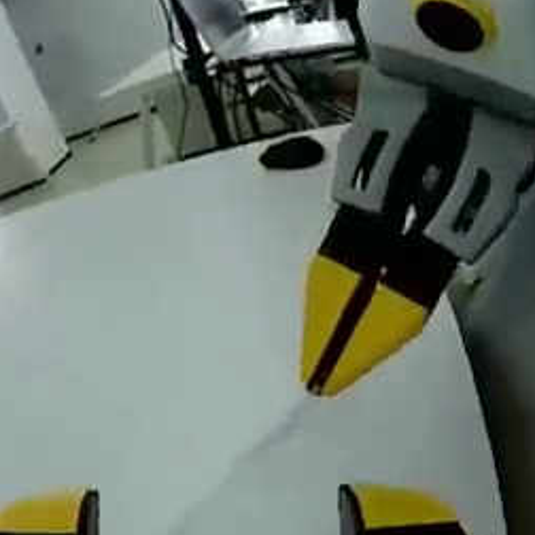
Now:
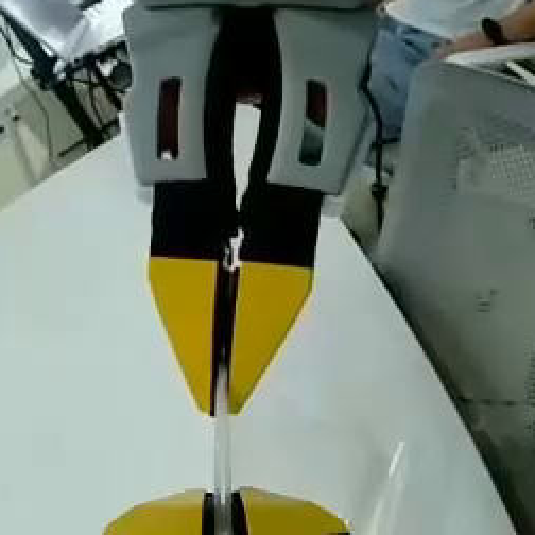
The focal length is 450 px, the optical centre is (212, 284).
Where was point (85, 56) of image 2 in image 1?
[239, 60]
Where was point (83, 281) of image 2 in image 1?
[175, 267]
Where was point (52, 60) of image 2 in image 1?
[206, 56]
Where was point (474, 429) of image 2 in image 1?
[502, 521]
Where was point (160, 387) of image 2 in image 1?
[215, 384]
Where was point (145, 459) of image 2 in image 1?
[175, 446]
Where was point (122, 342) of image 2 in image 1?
[193, 332]
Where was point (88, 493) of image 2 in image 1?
[106, 459]
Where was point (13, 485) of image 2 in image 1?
[37, 427]
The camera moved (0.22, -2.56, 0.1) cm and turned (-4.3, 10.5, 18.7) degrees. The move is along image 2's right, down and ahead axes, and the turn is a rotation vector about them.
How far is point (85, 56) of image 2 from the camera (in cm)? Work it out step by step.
Same point in image 1: (239, 60)
Lens distortion: too large to triangulate
Estimated depth ~ 69.1 cm
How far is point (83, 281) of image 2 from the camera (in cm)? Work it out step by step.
Same point in image 1: (175, 267)
Lens distortion: small
Corrected for the turn = (175, 267) rotated by (4.3, -10.5, -18.7) degrees = (82, 259)
Parallax in y = 259 - 281 = -22 px
Pixels from centre = 259 - 284 = -25 px
Depth = (focal length * move down - pixels from centre * move ahead) / parallax = (450 * (-2.56) - (-25) * 0.1) / (-22) = (-1152 - (-2.5)) / (-22) = -1149.5 / (-22) = 52.2 cm
